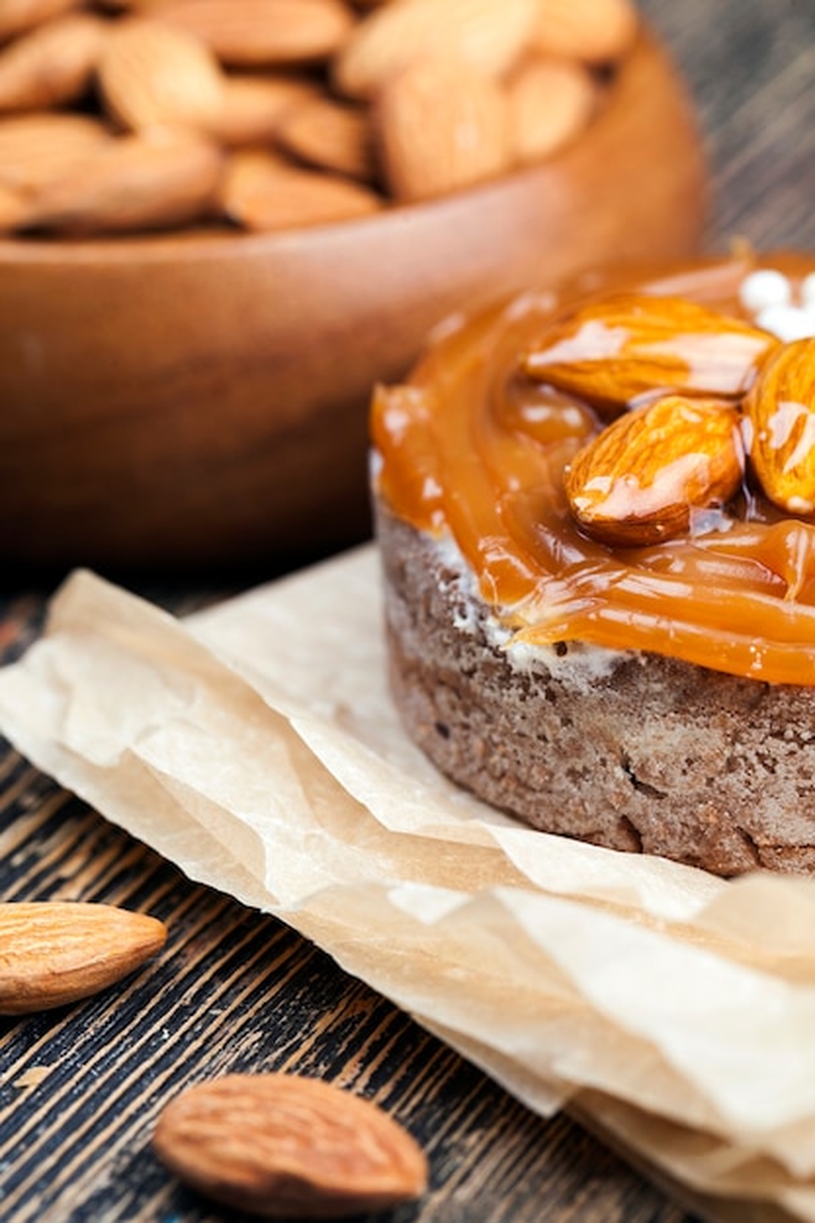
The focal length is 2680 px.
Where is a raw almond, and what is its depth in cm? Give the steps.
Position in the image: (290, 1147)
Opposite edges: (157, 1126), (427, 1171)
Size in the image = √((427 - 157)² + (1171 - 1126)²) = 274 px
Physical size ≈ 2.2 cm
Distance from the camera = focal length · physical size / size in the image = 2680 · 2.2 / 274 = 21.5 cm
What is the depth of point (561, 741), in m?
0.248
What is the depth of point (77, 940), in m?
0.243
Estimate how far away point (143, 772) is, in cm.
26.6
